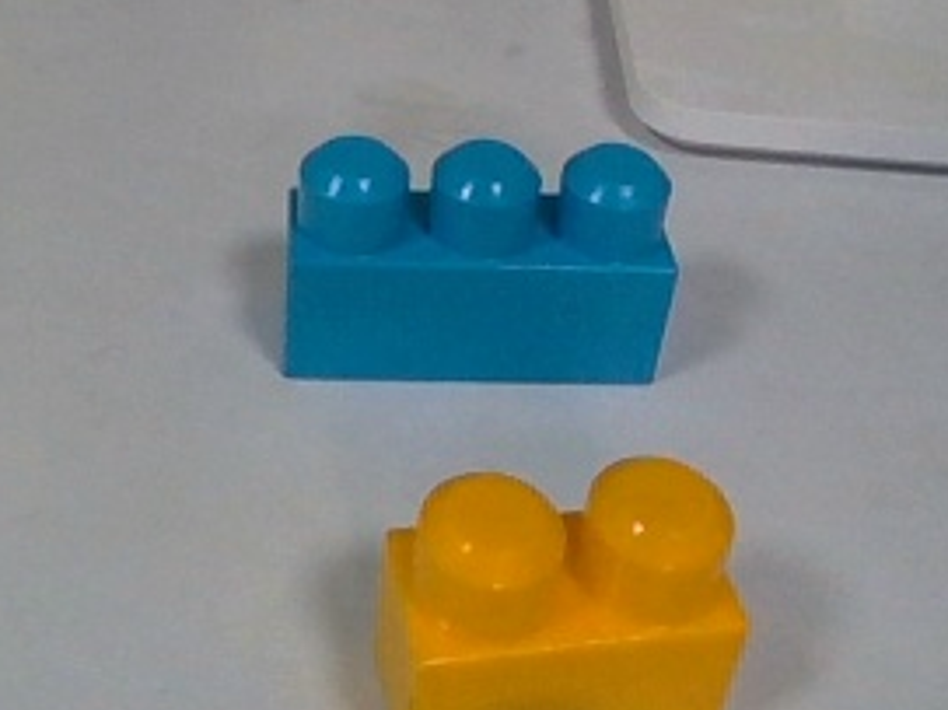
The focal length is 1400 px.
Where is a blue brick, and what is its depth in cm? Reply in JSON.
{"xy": [477, 267], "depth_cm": 33.8}
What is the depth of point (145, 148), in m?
0.443
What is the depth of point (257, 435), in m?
0.341
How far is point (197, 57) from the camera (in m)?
0.492
